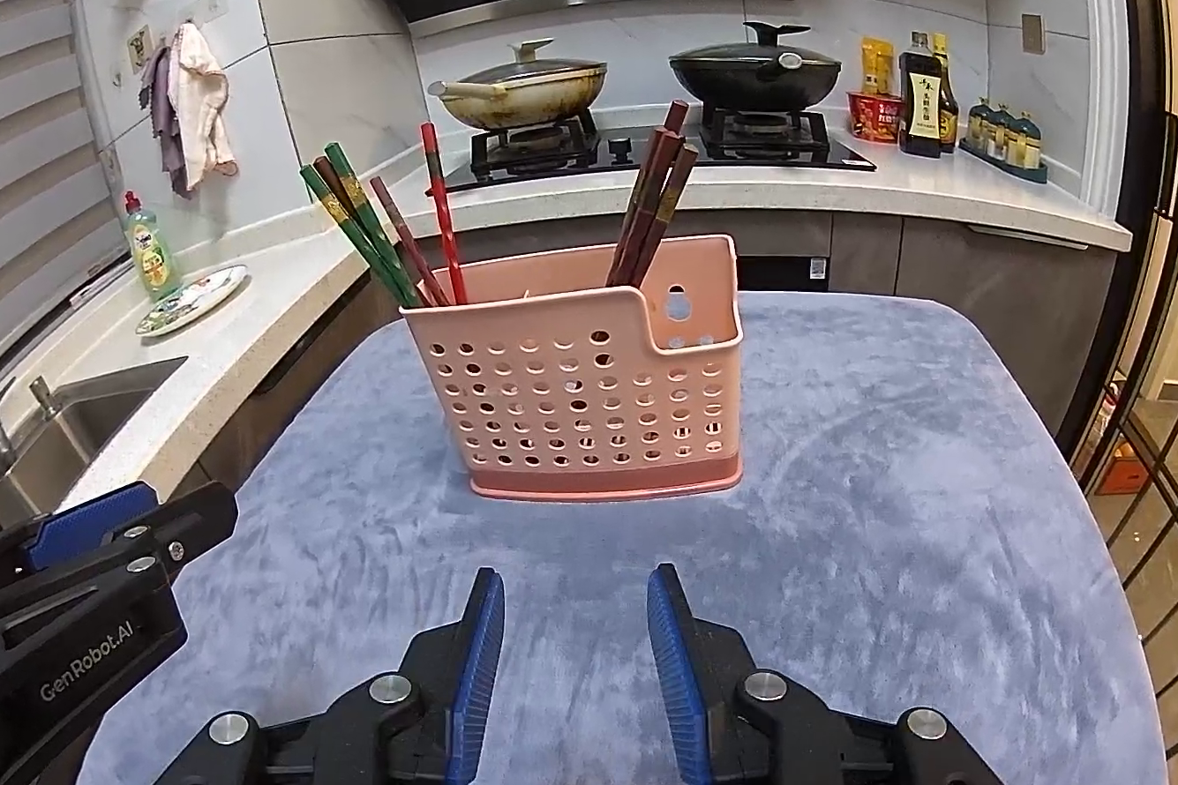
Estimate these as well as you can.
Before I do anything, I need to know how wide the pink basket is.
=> Approx. 17.7 cm.
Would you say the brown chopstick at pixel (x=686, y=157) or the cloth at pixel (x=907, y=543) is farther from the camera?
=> The cloth.
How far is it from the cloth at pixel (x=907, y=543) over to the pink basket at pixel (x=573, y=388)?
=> Approx. 22.0 cm.
